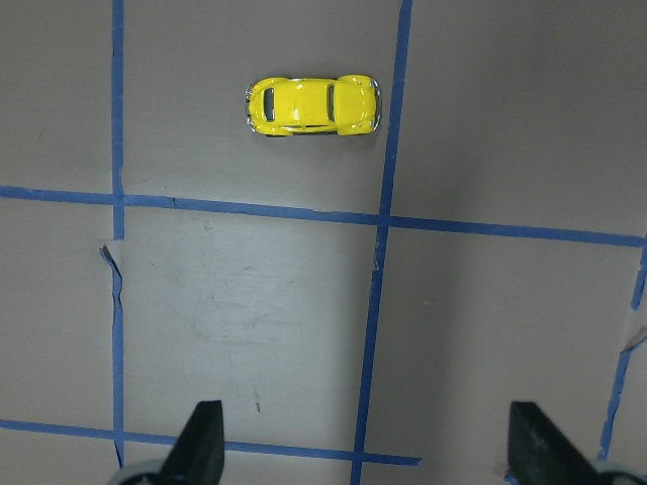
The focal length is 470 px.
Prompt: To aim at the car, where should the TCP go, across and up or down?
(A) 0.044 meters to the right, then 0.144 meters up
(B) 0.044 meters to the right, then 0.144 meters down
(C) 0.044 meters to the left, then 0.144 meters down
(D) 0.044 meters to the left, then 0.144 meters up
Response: D

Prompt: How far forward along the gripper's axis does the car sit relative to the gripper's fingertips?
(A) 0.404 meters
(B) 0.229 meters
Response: B

